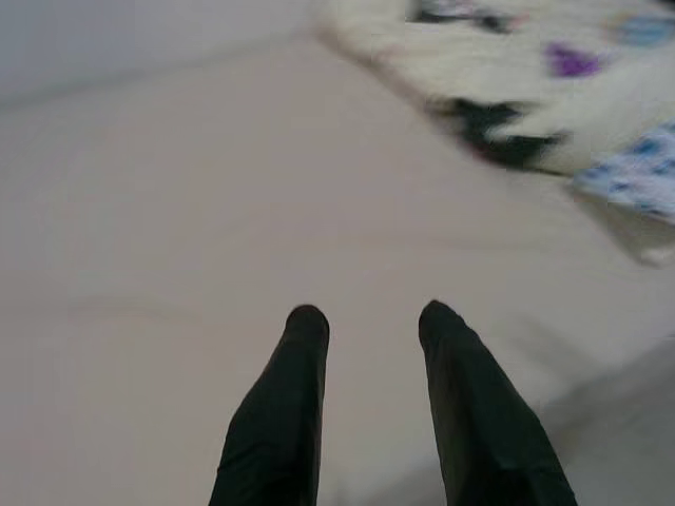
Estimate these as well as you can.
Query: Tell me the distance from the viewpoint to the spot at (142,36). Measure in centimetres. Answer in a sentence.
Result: The distance from the camera to the spot at (142,36) is 80.3 cm.
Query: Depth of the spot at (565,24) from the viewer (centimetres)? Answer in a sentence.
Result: Along the camera's viewing axis, the spot at (565,24) is 76.8 cm out.
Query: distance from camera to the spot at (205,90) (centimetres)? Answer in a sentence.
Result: From the lens, the spot at (205,90) is about 77.0 cm away.
